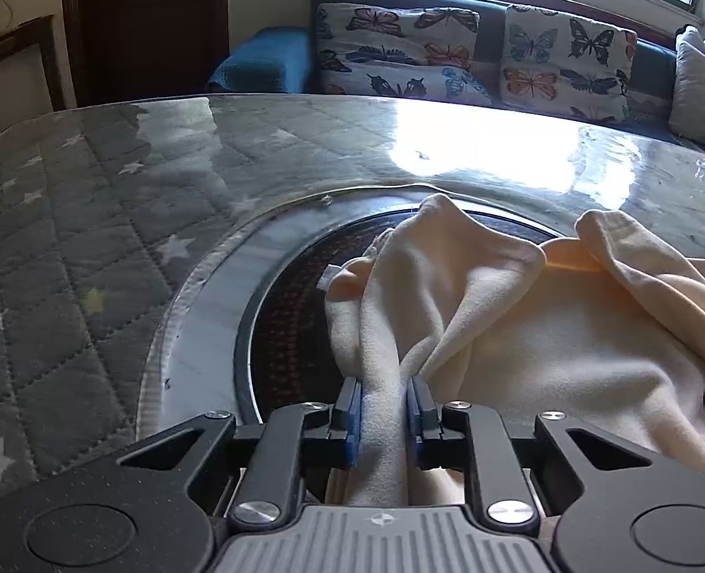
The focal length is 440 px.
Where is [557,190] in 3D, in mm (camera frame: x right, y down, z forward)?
(172, -81, 332)

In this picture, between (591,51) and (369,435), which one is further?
(591,51)

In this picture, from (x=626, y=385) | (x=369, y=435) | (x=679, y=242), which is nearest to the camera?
(x=369, y=435)

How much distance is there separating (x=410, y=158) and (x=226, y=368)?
24.4 cm

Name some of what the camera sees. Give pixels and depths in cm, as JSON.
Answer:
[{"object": "dark round plate", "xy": [293, 317], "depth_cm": 22.4}, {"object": "cream garment", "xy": [556, 340], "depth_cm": 20.5}, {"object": "grey quilted star cover", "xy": [59, 252], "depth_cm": 25.6}]

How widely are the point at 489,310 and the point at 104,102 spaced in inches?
95.02

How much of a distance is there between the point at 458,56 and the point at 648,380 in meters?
1.604

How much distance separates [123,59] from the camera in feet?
5.864

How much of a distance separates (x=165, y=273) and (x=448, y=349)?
170 mm

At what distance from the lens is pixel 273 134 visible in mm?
390

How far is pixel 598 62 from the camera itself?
1.416m

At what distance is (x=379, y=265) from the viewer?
0.195 metres

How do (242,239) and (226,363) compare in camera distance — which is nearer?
(226,363)

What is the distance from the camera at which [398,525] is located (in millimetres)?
60

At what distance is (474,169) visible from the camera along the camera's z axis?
34.9 cm

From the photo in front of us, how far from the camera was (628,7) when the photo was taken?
185.4 centimetres

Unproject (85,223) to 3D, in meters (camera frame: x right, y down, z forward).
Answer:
(-0.204, -0.047, 0.282)

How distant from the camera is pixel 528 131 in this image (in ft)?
1.408
